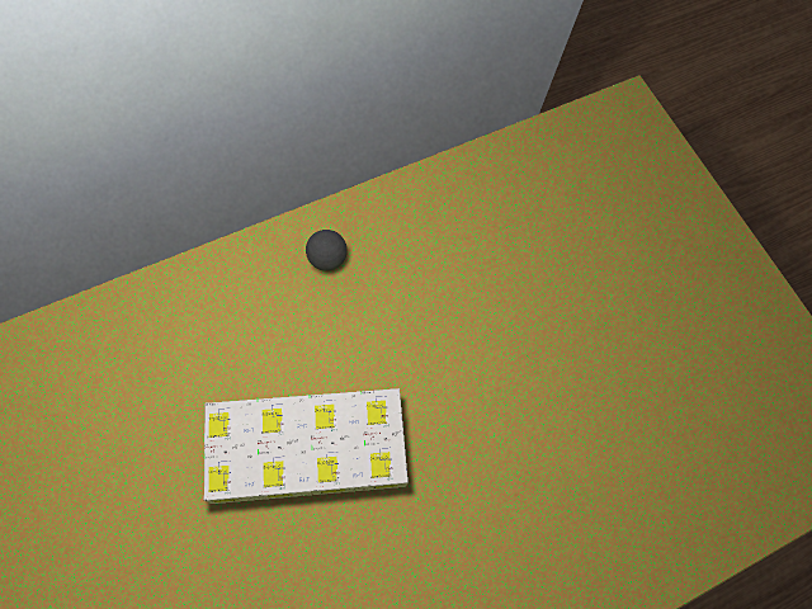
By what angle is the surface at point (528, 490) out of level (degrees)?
0 degrees
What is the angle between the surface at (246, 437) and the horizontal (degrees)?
0 degrees
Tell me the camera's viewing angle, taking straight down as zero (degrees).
21 degrees
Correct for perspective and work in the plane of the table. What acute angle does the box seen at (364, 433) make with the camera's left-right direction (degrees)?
5 degrees
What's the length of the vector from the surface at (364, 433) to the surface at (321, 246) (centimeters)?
25.3 cm
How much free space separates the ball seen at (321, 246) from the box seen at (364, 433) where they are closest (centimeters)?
17.6 cm
